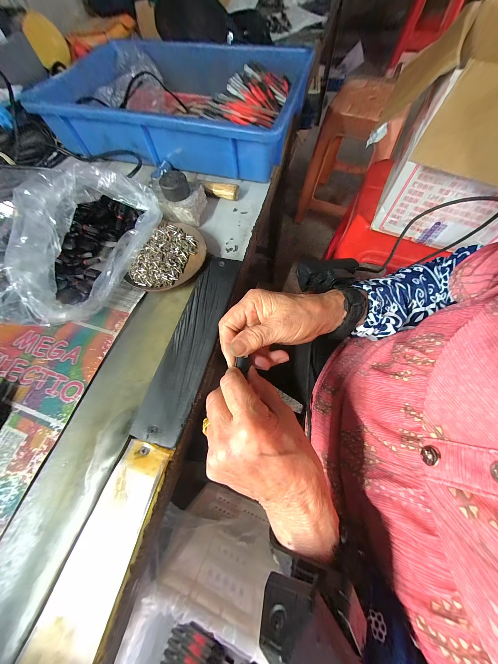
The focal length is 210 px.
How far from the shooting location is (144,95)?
1.495 ft

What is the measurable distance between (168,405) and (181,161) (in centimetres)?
39.9

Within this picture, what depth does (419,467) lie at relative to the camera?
150 millimetres

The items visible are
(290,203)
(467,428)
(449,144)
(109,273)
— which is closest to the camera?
(467,428)

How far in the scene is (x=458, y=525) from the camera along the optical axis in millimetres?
125

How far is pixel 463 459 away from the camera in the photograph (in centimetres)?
13.4

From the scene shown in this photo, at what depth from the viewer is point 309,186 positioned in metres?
1.089

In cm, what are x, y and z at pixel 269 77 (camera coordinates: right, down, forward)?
(3.8, -47.1, 39.0)

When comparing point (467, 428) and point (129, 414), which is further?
point (129, 414)

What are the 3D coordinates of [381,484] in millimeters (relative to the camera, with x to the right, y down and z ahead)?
(108, 125, 172)

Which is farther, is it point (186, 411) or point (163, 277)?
point (163, 277)

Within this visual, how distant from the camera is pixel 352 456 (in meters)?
0.213

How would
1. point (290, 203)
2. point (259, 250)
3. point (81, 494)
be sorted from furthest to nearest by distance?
point (290, 203), point (259, 250), point (81, 494)

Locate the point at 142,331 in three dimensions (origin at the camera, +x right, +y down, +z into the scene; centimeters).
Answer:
(-12.9, 0.0, 25.3)

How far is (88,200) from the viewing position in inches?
11.57

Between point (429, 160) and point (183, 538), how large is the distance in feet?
2.176

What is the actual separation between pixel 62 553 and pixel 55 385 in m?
0.147

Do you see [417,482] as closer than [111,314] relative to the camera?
Yes

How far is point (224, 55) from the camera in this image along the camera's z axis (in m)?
0.413

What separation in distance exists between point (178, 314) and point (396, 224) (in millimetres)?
487

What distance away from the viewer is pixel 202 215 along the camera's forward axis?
0.330 m

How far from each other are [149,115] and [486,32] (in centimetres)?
61.5

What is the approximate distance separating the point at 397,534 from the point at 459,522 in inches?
1.97
